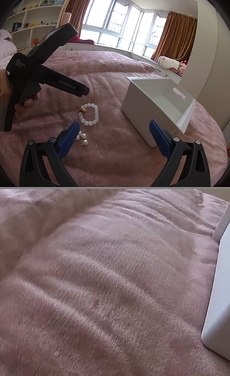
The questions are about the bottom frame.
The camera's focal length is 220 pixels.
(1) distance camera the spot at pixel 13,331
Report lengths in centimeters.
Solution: The camera is 16 cm from the spot at pixel 13,331.
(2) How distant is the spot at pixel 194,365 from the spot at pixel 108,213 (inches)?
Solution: Looks like 10 in.
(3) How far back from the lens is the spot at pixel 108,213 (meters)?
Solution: It's roughly 0.34 m from the lens.
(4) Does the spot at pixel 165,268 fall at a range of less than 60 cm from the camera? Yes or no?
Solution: yes
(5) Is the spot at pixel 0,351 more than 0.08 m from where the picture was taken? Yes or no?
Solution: yes
